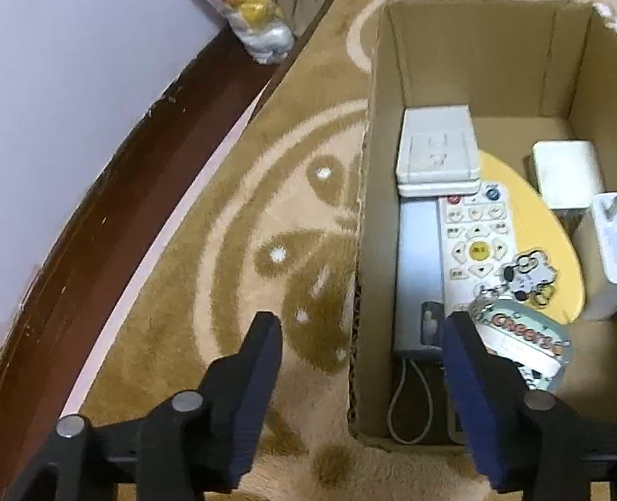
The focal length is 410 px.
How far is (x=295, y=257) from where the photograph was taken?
29.0 centimetres

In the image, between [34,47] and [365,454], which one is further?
[34,47]

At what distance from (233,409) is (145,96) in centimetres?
112.5

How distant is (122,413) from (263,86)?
3.536ft

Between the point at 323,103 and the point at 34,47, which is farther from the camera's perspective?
the point at 34,47

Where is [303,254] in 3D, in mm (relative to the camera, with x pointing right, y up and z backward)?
(-4, -3, -289)

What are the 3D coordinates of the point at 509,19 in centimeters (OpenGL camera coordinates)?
(12.4, 14.6, -20.7)

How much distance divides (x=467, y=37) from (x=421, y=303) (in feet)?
0.569

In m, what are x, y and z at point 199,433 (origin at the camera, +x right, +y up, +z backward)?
(-0.023, -0.037, -0.077)

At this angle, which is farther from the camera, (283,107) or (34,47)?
(34,47)

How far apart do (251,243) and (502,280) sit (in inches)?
7.09

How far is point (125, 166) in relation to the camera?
1.017 meters

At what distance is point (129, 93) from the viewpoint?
96.8 centimetres

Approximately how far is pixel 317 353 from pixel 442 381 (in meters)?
0.081

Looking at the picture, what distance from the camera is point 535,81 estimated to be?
244 mm

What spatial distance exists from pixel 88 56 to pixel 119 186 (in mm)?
355

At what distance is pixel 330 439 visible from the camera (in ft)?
0.731

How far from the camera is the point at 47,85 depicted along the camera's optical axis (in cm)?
75.0

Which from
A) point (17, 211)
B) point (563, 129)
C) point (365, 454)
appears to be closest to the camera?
point (365, 454)

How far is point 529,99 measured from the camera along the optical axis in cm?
26.1

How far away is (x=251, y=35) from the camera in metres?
1.063

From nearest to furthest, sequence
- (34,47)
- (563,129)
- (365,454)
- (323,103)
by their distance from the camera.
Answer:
(365,454) < (563,129) < (323,103) < (34,47)

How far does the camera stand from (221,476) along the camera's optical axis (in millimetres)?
69
